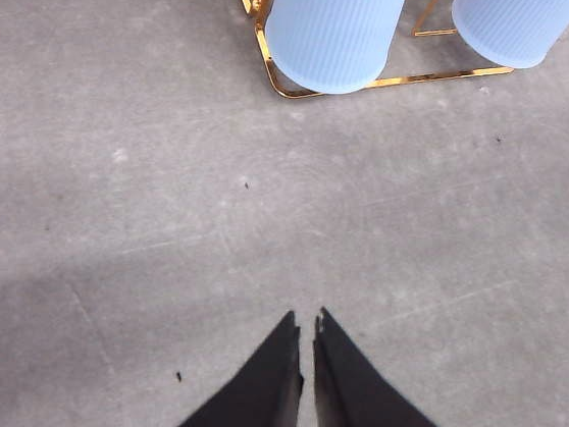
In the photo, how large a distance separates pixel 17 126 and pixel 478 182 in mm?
322

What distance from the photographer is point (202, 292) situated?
0.280m

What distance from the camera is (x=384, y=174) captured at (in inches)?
13.40

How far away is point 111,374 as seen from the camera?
0.833 feet

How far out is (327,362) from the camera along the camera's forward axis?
95mm

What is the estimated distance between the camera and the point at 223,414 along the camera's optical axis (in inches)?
3.07

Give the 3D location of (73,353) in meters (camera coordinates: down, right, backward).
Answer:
(0.074, -0.112, -0.254)

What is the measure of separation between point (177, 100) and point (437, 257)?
0.697 ft

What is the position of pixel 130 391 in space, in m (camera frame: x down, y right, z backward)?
(0.095, -0.082, -0.253)

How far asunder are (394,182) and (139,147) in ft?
0.589

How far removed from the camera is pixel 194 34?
0.346 metres

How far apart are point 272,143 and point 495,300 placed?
7.61 inches

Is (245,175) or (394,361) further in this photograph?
(245,175)

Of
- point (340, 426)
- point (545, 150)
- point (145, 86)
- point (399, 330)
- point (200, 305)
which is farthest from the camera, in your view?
point (545, 150)

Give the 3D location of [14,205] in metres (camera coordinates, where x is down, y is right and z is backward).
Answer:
(-0.005, -0.154, -0.274)

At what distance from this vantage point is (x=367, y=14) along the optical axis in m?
0.253

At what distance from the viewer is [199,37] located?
1.136ft

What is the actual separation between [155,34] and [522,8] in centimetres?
25.4

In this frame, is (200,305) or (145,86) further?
(145,86)

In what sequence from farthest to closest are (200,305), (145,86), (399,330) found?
1. (145,86)
2. (399,330)
3. (200,305)

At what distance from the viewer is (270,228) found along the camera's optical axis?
305 mm

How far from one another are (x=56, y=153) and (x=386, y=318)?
0.231 meters
